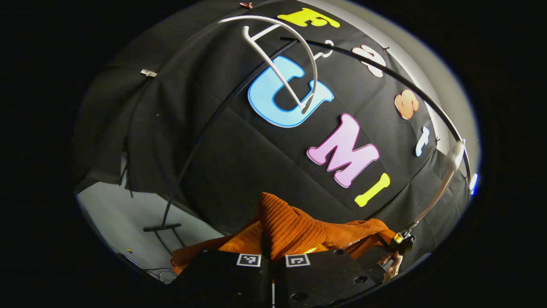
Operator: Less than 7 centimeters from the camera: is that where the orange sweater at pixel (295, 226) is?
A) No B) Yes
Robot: A
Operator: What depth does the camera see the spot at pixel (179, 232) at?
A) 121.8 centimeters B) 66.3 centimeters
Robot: B
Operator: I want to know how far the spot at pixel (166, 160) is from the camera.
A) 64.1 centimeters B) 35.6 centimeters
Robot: A
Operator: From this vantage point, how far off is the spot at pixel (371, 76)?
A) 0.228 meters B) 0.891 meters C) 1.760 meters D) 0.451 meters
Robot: D
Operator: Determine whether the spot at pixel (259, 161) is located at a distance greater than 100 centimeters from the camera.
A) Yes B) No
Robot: B
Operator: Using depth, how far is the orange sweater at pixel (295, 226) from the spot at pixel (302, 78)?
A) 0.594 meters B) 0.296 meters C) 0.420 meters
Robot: A
